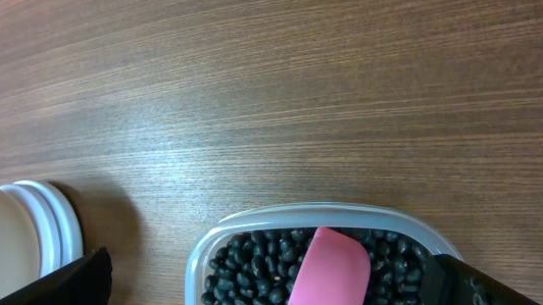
**Which is closest to the camera between point 237,188 and point 529,266? Use a full sentence.**
Weighing point 237,188 against point 529,266 for camera distance, the nearer is point 529,266.

**Please report the distance between the lens and point 199,113. No need to be exact. Use a full sentence.**
Seen from the camera, point 199,113 lies at a depth of 0.30 m.

**When you look at this photo, can you tell me which of the two, point 483,63 or point 83,108, is positioned farther away from the camera that took it? Use a full sentence.**
Checking point 483,63 against point 83,108, the farther from the camera turns out to be point 83,108.

**Tell me the distance between point 483,63 and point 529,266. No need to be exact. Use a full sentence.**
Going straight from point 483,63 to point 529,266 covers 0.13 m.

